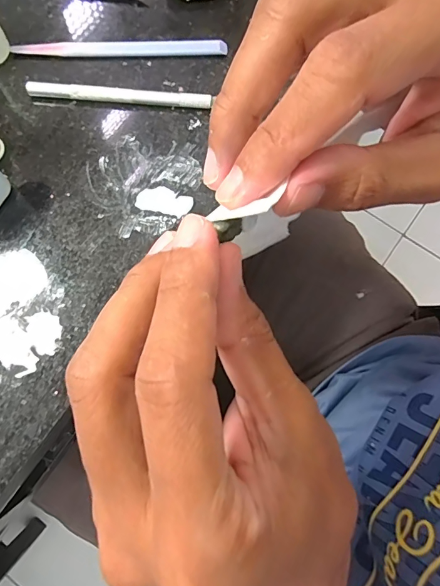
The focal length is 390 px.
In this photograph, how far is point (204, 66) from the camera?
24.9 centimetres

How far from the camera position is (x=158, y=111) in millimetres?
241

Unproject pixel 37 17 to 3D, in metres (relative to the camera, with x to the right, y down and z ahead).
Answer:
(-0.123, -0.186, 0.246)

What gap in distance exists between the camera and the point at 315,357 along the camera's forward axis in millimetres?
472

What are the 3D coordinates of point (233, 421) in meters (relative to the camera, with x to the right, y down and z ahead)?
(0.004, 0.039, 0.124)

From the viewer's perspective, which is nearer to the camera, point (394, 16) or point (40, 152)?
point (394, 16)

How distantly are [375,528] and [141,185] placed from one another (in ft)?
0.86

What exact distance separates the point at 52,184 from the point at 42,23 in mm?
118

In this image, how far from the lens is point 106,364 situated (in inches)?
3.75

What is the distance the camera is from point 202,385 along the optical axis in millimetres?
88

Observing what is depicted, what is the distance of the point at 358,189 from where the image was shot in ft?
0.39

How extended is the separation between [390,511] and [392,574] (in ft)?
0.12

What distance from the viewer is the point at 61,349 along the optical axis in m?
0.21

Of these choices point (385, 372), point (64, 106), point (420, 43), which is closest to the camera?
point (420, 43)

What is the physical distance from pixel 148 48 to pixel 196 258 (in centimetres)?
21.5

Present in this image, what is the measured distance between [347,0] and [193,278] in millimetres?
84

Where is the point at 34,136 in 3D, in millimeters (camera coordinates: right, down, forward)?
(-116, -98, 231)

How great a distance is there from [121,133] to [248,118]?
149 mm

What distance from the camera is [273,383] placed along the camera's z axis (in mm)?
121

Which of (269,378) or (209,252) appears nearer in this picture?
(209,252)

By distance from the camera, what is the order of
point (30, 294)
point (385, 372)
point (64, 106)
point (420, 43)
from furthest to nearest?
1. point (385, 372)
2. point (64, 106)
3. point (30, 294)
4. point (420, 43)

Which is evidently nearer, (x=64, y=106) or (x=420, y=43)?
(x=420, y=43)

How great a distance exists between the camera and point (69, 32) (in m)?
0.24
